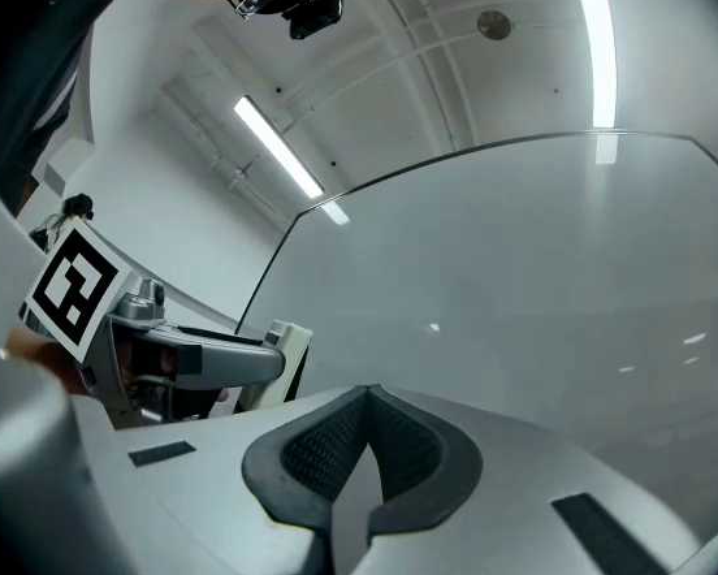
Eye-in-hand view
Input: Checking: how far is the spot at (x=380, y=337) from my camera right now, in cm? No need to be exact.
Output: roughly 24 centimeters
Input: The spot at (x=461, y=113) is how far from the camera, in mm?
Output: roughly 1358 millimeters
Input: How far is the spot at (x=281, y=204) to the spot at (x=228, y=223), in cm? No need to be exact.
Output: roughly 87 centimeters
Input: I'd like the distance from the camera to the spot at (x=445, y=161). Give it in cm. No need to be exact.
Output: roughly 38 centimeters
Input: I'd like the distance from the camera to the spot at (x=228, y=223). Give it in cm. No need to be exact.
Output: roughly 267 centimeters
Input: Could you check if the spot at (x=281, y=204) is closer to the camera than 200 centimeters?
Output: no
